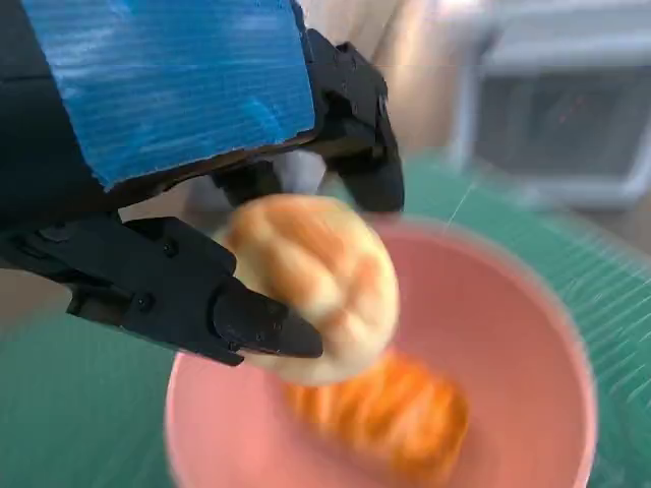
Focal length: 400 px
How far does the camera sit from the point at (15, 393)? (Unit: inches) 12.8 in
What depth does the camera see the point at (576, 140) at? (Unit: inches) 39.9 in
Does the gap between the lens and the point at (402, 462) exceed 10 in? No
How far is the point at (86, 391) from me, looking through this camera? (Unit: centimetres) 31.7 cm
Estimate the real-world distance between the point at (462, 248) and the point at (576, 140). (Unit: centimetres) 100.0 cm
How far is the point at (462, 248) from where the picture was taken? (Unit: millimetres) 235 mm
